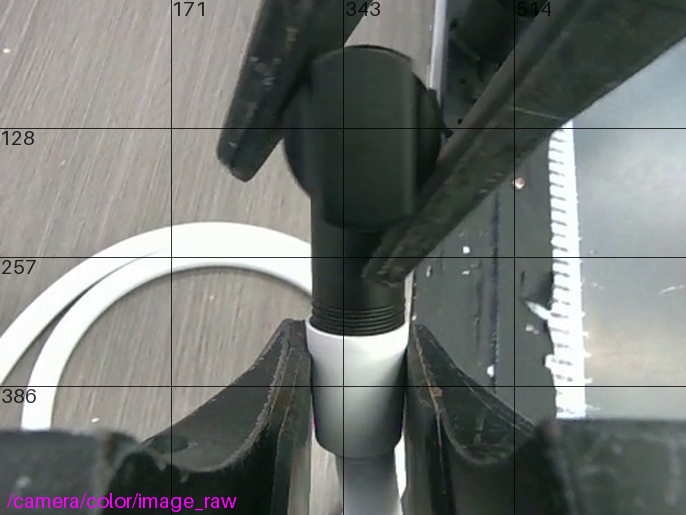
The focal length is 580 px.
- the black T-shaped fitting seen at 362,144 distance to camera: 8cm
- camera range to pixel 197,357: 34cm
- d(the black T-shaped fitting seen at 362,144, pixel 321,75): 1cm
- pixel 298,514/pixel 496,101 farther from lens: pixel 298,514
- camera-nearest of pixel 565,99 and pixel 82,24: pixel 565,99
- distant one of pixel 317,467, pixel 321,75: pixel 317,467
